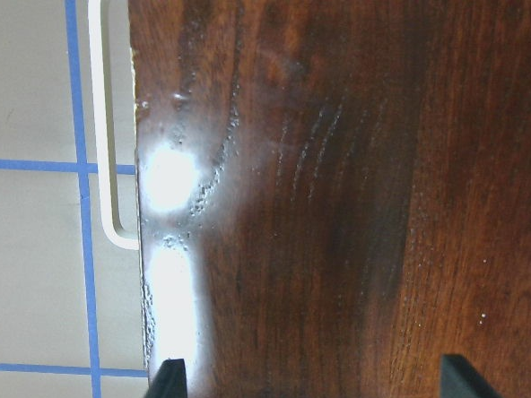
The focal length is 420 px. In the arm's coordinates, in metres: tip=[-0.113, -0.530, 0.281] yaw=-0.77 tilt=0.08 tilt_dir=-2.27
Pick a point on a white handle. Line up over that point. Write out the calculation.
White handle: pixel (123, 237)
Where the gripper would land: (299, 292)
Error right in the image ≈ -0.114 m
Error up in the image ≈ 0.023 m
Image right, in the arm's axes = (cos(yaw), sin(yaw)) = (cos(-0.77), sin(-0.77)) = (0.718, -0.696)
Image up, in the arm's axes = (-sin(yaw), cos(yaw)) = (0.696, 0.718)
Move = error right × image right + error up × image up = -0.114 × (0.718, -0.696) + 0.023 × (0.696, 0.718) = (-0.066, 0.096) m
Target = tip + move = (-0.113, -0.530) + (-0.066, 0.096) = (-0.179, -0.434) m
Length of the move = √((-0.066)² + 0.096²) = 0.116 m
Lined up before the move (within 0.02 m)? 0.116 ≥ 0.02, so no
